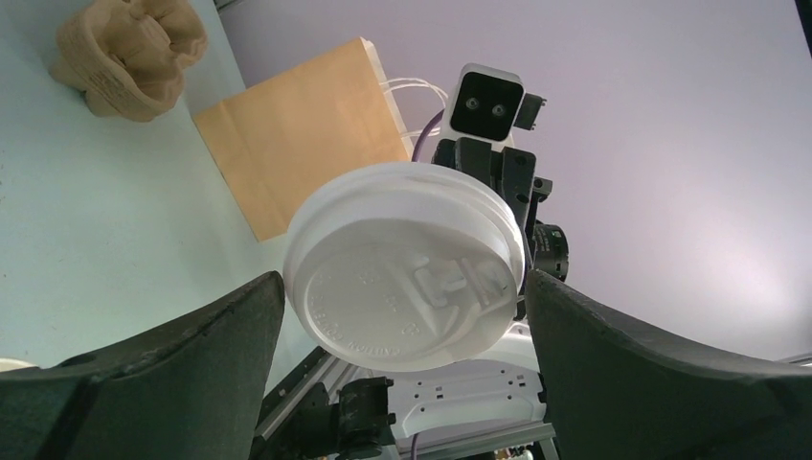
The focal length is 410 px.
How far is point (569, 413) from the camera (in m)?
0.109
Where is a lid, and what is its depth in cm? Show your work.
Pixel: (404, 258)
Edges: (284, 266), (523, 266)
Span in the image = 523 - 284 = 239 px
True span ≈ 7.9 cm
Depth = focal length × true span / span in the image = 410 × 7.9 / 239 = 13.6 cm
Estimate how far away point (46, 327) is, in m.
0.324
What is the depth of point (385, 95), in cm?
55.9
